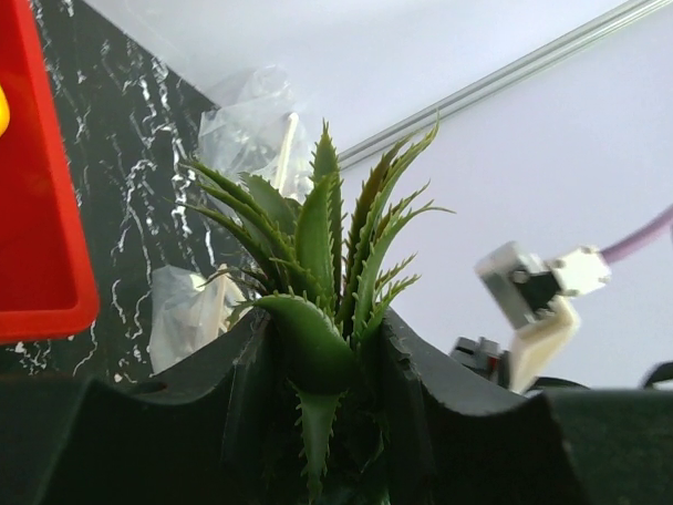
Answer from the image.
| estimated depth of the spot at <45, 191> | 26.5 cm. |
| camera range to the spot at <237, 12> | 58.0 cm. |
| estimated depth of the spot at <534, 308> | 19.5 cm. |
| the spot at <434, 319> camera range | 80.7 cm. |
| the spot at <465, 254> z-depth | 80.9 cm. |
| distance camera to the spot at <579, 67> | 78.9 cm. |
| point-to-point distance the spot at <579, 67>–the spot at <237, 12> | 61.4 cm. |
